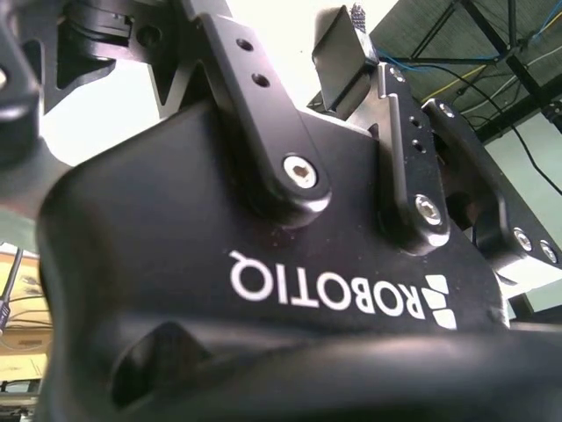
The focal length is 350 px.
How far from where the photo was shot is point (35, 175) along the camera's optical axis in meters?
0.07

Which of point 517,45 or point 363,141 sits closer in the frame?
point 363,141

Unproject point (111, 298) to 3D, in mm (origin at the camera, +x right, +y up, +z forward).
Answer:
(-26, -14, 54)

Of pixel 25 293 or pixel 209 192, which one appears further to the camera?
pixel 25 293

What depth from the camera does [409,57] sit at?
1.22 metres

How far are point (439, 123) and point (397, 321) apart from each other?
9.1cm

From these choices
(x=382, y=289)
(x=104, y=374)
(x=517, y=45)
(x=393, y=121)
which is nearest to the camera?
(x=104, y=374)

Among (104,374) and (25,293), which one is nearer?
(104,374)

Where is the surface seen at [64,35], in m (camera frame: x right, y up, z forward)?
(-0.070, 0.057, 0.113)

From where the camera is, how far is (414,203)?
87 mm

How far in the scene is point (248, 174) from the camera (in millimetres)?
74

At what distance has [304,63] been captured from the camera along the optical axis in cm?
29.6

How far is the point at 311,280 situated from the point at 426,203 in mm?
41

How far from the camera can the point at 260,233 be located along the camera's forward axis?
0.07 m

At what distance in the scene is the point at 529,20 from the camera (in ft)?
3.76

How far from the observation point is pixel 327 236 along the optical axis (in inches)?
3.06

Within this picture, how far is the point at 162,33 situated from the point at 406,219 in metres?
0.10

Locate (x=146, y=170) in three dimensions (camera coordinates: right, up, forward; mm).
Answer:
(-26, 7, 67)

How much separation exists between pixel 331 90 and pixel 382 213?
80 mm

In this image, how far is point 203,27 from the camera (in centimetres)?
9.2

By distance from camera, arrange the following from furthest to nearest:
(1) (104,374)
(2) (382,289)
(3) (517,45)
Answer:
(3) (517,45) > (2) (382,289) > (1) (104,374)

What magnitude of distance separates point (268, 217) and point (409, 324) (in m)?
0.04

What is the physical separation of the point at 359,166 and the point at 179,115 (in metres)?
0.05
